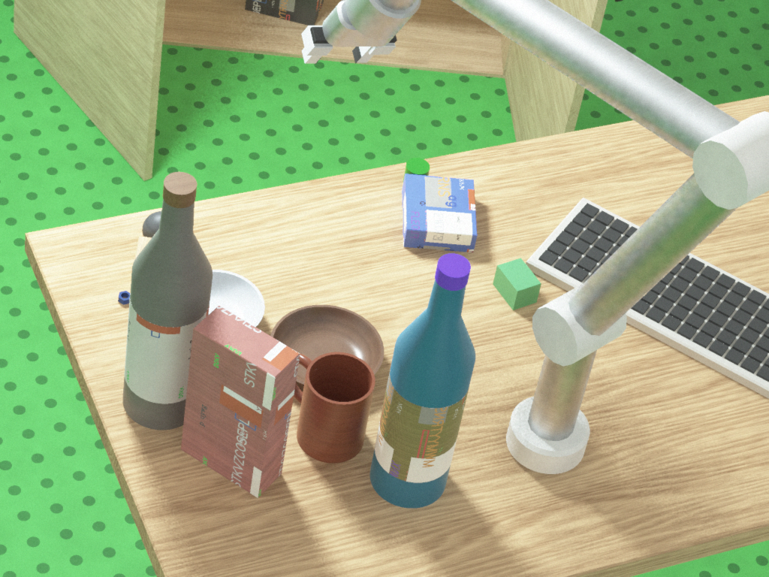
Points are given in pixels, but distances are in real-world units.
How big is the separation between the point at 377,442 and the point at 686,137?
0.477 m

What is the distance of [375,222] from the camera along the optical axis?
247.3cm

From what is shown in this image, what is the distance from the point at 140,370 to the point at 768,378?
2.180ft

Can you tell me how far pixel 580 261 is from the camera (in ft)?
8.028

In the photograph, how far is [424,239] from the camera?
96.16 inches

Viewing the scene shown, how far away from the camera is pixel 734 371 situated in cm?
236.9

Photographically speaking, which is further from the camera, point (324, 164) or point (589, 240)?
point (324, 164)

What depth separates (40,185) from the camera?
136.78 inches

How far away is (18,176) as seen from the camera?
3.480 meters

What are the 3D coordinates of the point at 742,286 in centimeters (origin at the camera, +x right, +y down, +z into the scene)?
(38.9, -0.2, 245.3)

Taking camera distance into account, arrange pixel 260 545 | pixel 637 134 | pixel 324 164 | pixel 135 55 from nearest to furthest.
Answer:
pixel 260 545, pixel 637 134, pixel 135 55, pixel 324 164

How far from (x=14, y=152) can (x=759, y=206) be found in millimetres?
1383

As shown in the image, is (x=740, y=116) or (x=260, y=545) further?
(x=740, y=116)

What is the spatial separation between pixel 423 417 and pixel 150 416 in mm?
288

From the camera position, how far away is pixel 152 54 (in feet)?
10.909

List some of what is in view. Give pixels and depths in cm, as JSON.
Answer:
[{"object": "block", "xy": [517, 283], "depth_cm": 239.3}, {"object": "box", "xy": [438, 213], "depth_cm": 245.5}]

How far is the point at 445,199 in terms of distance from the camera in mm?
2472

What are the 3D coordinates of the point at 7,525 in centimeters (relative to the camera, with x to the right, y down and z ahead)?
(-50.4, 31.7, 301.9)
